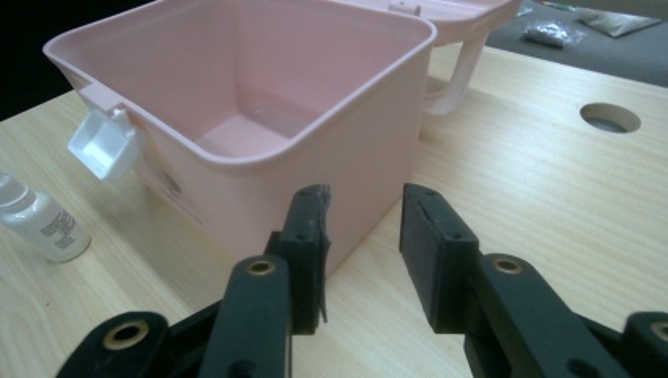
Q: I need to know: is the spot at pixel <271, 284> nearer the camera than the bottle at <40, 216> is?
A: Yes.
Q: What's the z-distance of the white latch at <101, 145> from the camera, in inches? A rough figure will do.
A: 7 inches, roughly.
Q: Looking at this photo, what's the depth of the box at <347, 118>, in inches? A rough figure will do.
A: The depth is 6 inches.
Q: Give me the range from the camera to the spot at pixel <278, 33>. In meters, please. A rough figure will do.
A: I'd say 0.29 meters.
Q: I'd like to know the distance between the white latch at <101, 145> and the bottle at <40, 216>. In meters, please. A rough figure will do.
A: I get 0.11 meters.
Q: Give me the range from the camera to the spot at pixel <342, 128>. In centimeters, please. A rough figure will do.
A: Around 16 centimeters.
